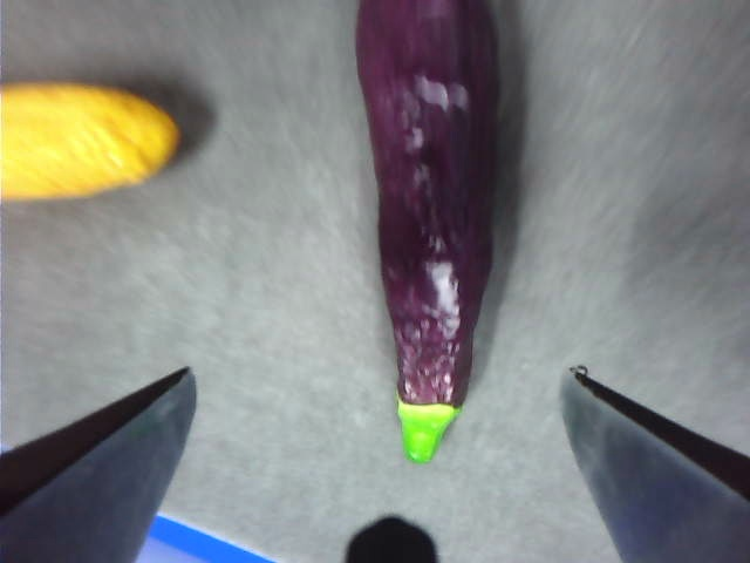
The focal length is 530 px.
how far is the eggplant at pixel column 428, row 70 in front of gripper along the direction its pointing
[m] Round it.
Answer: 0.05 meters
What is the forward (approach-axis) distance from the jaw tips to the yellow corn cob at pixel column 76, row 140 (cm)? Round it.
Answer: 7 centimeters
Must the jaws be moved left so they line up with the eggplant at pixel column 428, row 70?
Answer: no
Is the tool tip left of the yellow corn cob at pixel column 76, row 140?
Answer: no
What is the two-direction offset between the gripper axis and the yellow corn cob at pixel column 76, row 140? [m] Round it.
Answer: left by 0.11 meters, then up by 0.05 meters
